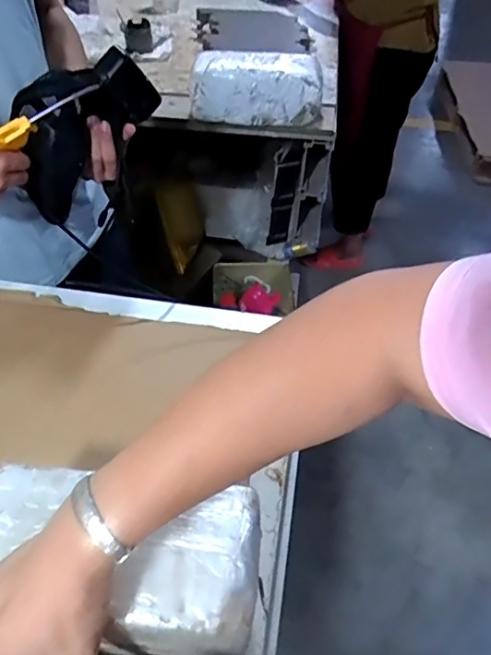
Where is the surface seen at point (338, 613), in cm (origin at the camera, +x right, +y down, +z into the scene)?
(23.3, 71.9, 131.7)

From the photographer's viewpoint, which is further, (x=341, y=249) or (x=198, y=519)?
(x=341, y=249)

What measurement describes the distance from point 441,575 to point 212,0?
1.775 m

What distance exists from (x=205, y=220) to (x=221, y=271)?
214 millimetres

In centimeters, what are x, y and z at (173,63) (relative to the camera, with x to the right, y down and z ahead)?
(-16.8, -62.0, 123.2)

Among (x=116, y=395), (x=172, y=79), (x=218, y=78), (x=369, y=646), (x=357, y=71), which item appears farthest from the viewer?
(x=357, y=71)

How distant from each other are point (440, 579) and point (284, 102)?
1184mm

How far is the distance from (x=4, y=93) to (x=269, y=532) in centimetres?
62.8

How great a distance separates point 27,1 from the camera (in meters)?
0.711

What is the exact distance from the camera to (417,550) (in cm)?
133.3

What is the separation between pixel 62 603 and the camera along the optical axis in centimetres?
29.0

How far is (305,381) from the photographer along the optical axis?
285 mm

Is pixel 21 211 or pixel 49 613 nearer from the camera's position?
pixel 49 613

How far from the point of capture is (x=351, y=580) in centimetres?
134.0

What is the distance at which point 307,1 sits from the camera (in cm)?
156.8

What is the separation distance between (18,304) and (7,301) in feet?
0.061

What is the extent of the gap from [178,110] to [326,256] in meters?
1.210

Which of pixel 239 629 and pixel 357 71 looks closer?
pixel 239 629

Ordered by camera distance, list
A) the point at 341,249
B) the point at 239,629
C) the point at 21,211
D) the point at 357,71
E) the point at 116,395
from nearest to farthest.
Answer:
the point at 239,629 → the point at 116,395 → the point at 21,211 → the point at 357,71 → the point at 341,249

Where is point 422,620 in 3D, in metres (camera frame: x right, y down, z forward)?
(0.438, 0.726, 1.301)

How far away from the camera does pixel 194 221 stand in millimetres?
1695

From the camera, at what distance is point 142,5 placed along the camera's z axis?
5.006 ft

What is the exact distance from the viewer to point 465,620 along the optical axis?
4.235ft
